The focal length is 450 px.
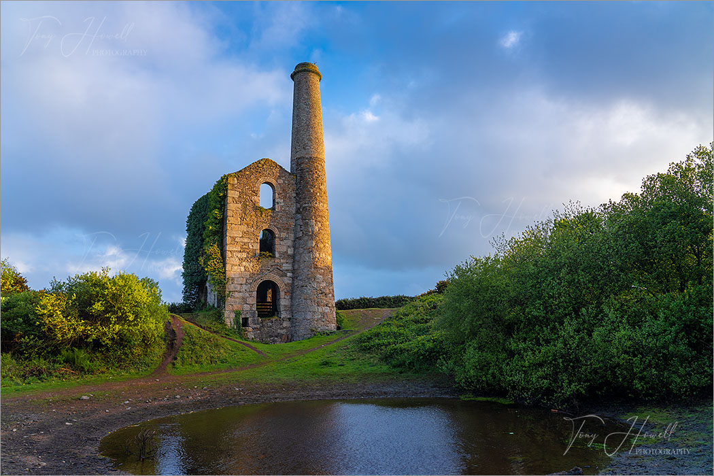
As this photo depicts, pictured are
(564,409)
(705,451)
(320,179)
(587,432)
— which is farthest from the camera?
(320,179)

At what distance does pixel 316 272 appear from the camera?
111 ft

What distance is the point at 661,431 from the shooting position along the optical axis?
11.8 m

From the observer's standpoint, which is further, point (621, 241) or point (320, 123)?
point (320, 123)

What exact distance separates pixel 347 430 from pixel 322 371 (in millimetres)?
9155

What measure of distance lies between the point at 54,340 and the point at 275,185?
18.6 metres

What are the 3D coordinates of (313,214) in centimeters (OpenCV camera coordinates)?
(-337, -183, 3472)

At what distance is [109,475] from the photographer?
947 centimetres

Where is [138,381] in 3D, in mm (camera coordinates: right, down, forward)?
(-9685, 6371, 19719)

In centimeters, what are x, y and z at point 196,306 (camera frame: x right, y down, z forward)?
(-1303, 554, 3606)

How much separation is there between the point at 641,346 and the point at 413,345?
10.9m

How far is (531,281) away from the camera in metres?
17.2

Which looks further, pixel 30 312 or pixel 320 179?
pixel 320 179

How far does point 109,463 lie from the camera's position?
10.5 m

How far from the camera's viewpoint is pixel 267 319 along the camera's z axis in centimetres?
3269

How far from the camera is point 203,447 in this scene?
11.6 meters

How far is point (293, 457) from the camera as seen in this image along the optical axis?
34.8ft

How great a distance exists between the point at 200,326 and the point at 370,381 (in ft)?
46.9

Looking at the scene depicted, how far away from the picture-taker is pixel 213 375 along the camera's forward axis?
21.3 metres

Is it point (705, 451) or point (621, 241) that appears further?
point (621, 241)

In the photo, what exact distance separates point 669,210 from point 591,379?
651 centimetres

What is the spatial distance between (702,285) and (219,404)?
17.8 m

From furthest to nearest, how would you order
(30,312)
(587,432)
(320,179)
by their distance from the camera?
(320,179)
(30,312)
(587,432)
